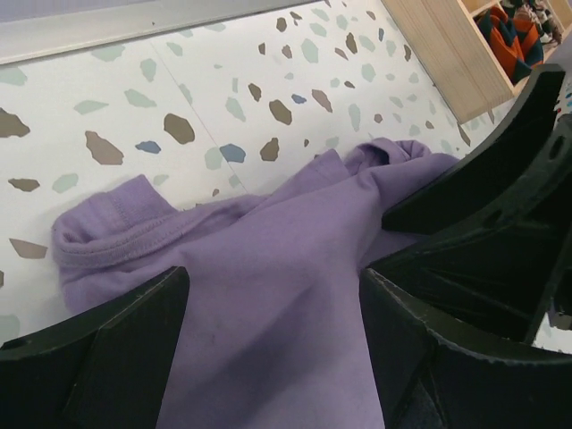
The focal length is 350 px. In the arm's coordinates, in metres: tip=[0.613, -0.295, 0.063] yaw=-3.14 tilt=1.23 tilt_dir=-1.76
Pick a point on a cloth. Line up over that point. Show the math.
Cloth: pixel (271, 355)
Going straight down, the gripper lands at: (258, 280)
Offset right in the picture ≈ 0.011 m
Offset up in the picture ≈ -0.033 m
Picture right, in the arm's axes = (cos(yaw), sin(yaw)) = (cos(-3.14), sin(-3.14)) = (-1.000, -0.002)
Picture up, in the arm's axes = (-sin(yaw), cos(yaw)) = (0.002, -1.000)
Move = offset right × picture right + offset up × picture up = 0.011 × (-1.000, -0.002) + (-0.033) × (0.002, -1.000) = (-0.011, 0.033) m
New position = tip + move = (0.613, -0.295) + (-0.011, 0.033) = (0.602, -0.262) m
Length of the move = √((-0.011)² + 0.033²) = 0.035 m
Already lined up (within 0.02 m)? 0.035 ≥ 0.02, so no
